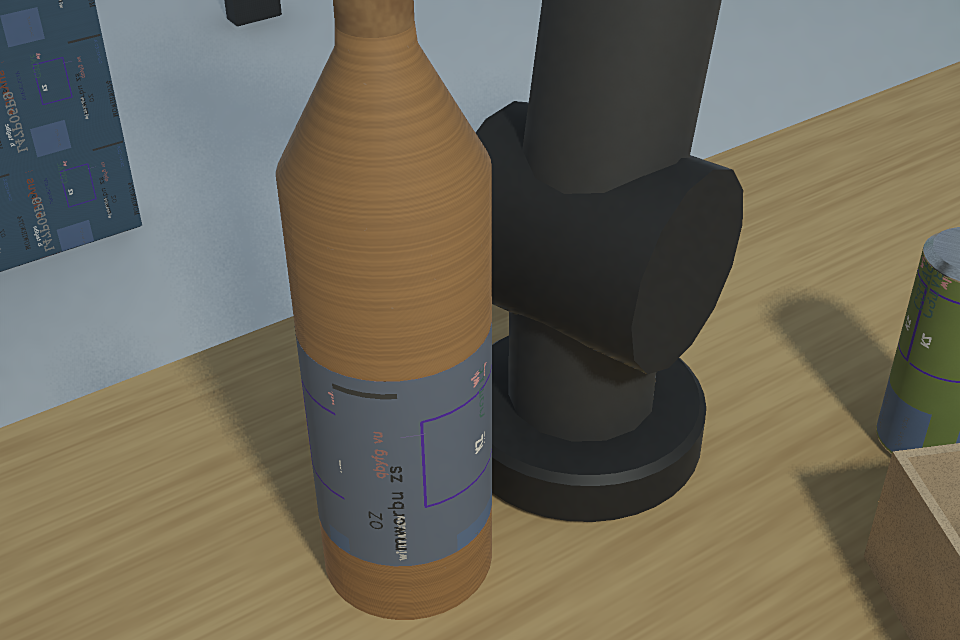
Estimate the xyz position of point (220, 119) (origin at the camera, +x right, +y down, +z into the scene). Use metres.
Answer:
(-0.528, -0.408, 2.419)

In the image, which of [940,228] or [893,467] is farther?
[940,228]

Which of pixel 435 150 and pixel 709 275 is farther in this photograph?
pixel 709 275

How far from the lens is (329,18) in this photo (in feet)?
9.261

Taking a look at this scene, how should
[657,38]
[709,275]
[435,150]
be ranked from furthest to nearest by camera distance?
[709,275] → [657,38] → [435,150]

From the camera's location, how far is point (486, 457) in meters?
0.563

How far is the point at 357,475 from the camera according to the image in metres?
0.535

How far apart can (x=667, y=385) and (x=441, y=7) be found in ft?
7.675

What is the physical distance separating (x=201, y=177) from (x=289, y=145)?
182.8cm

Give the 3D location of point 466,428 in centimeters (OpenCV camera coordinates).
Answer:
(-0.6, 4.9, 53.2)

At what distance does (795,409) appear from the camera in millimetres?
714

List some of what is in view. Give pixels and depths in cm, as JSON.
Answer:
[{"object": "bottle", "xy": [393, 318], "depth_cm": 47.7}]

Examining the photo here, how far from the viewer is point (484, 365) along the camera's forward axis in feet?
1.727

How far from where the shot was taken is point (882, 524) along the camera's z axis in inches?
23.47

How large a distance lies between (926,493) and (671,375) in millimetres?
171

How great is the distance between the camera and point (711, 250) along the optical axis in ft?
1.946

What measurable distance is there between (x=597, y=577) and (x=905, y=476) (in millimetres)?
160

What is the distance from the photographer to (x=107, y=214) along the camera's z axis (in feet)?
6.714
